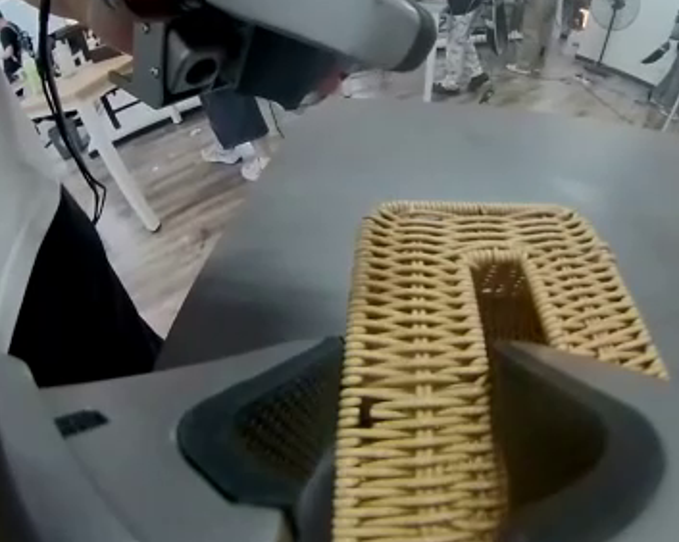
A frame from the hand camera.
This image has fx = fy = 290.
Depth reading at point column 491, row 175, in metres?
Answer:
~0.30 m.
Report the depth value at point column 583, row 191. (Unit: metres)
Answer:
~0.26 m.
For point column 593, row 83 and point column 304, row 12, which is farther from the camera?
Answer:
Point column 593, row 83.
What is the depth value of point column 654, row 25, in metres?
Answer:
~1.47 m.
how far away is point column 631, row 62 from the camera in this shot
(Unit: metres)
Answer:
~2.09 m.
Is it more than 4 m from the camera to point column 214, row 164? Return a boolean.
Answer:
False
Please estimate how far point column 631, row 62 lies from point column 654, row 25. (Unit: metres)
Answer:
~0.68 m.
